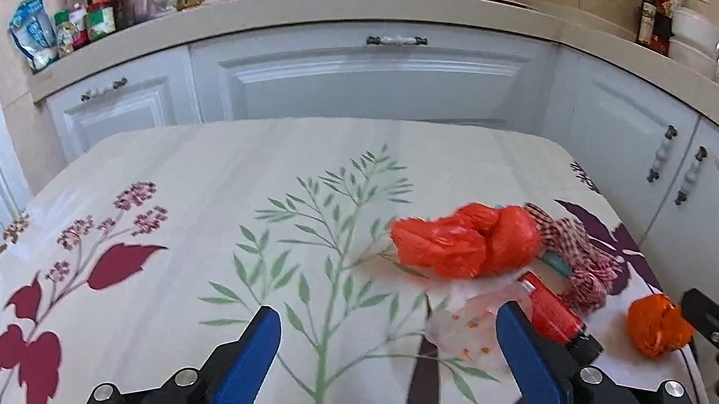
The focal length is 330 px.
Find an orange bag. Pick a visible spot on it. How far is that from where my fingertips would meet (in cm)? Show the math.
Where the fingertips would meet: at (386, 310), depth ≈ 13.1 cm
Orange bag: at (478, 241), depth ≈ 19.5 cm
Ahead = object depth - fingertip depth = 19.5 - 13.1 = 6.4 cm
Right of the fingertips ≈ 5.6 cm
Down from the fingertips ≈ -2.5 cm
Total distance = √(ahead² + right² + down²) = √(6.4² + 5.6² + (-2.5)²) = 8.9 cm
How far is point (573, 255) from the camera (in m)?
0.20
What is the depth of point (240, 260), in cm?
21.4
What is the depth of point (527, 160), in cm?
35.0
